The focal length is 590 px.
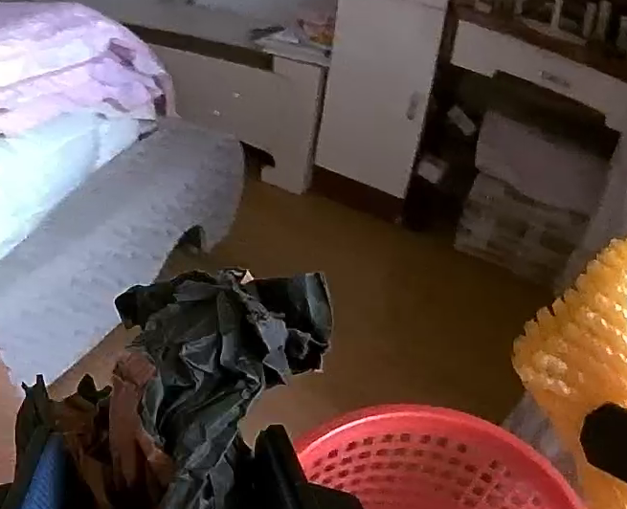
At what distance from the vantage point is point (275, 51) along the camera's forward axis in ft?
5.051

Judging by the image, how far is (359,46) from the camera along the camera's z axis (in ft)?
4.739

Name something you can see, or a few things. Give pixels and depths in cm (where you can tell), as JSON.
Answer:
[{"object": "yellow net", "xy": [601, 371]}, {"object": "crumpled black plastic bag", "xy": [194, 421], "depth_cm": 9.4}, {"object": "red mesh basket", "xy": [434, 488]}]

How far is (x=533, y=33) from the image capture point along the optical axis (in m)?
1.251

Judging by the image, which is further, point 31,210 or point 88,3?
point 88,3

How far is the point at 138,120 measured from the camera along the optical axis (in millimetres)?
1135

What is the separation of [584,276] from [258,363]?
0.342ft

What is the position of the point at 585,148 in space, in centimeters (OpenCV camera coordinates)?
(72.3, -27.7, 141.3)

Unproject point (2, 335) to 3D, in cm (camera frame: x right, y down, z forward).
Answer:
(-45.4, 11.7, 77.6)

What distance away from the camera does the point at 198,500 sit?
9.0 centimetres

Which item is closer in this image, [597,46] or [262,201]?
[597,46]

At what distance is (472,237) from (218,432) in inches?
61.17

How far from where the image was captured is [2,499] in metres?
0.077

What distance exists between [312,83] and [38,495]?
154.0 centimetres

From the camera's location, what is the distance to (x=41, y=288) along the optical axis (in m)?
0.836

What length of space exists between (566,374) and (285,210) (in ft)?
4.817

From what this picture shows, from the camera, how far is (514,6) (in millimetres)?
1379

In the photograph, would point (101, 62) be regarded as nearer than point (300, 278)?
No
